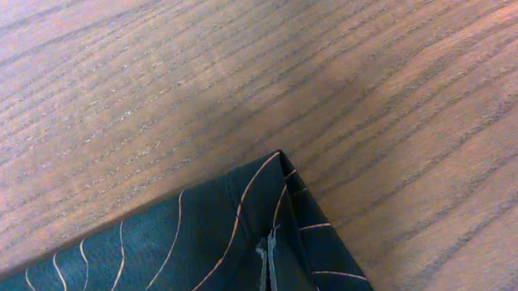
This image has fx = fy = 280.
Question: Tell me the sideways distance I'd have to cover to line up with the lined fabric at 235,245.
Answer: Left by 1.1 centimeters

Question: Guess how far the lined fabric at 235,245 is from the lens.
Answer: 10.0 centimeters

